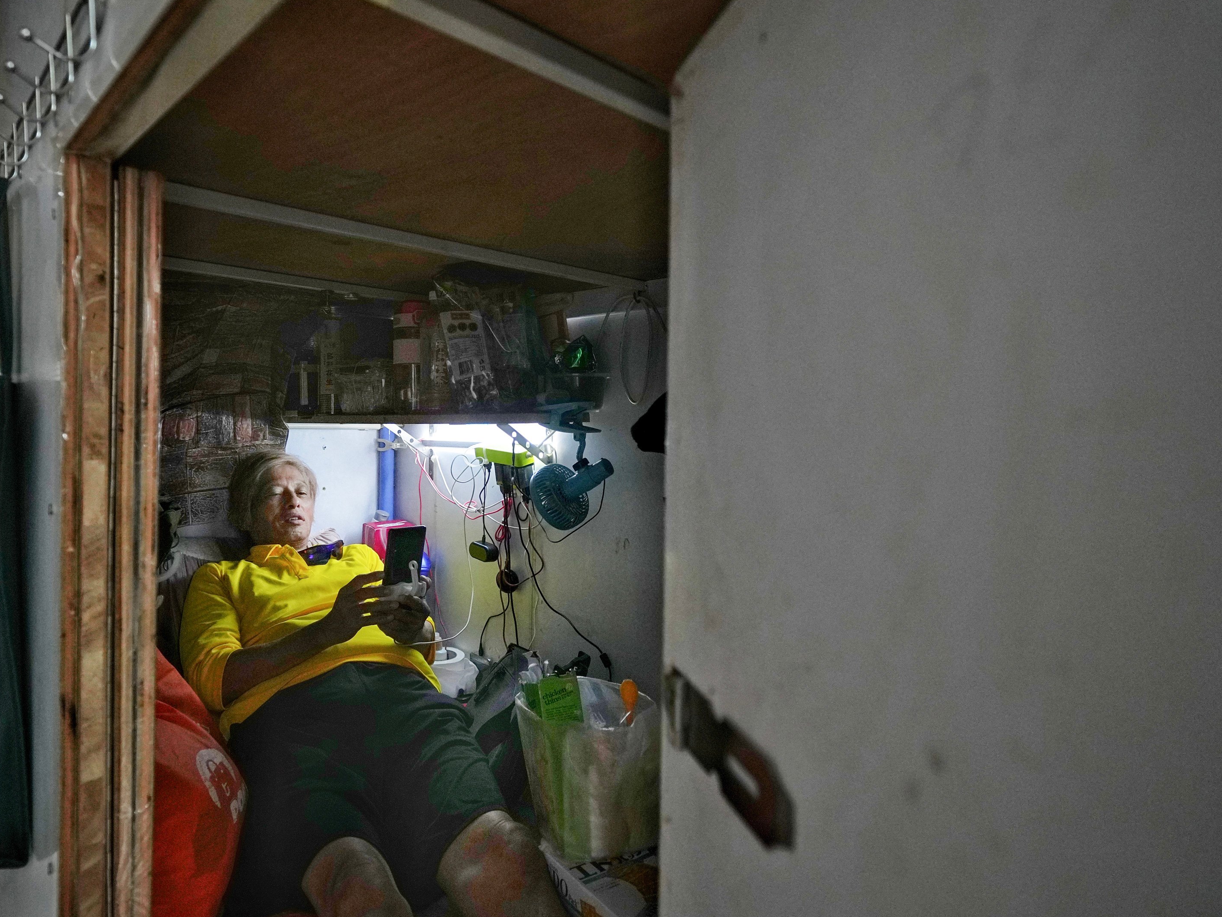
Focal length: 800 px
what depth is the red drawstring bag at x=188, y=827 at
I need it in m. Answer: 0.900 metres.
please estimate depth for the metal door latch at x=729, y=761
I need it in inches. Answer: 17.9 inches.
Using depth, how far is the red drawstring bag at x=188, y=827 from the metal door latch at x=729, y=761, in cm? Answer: 73.4 centimetres.
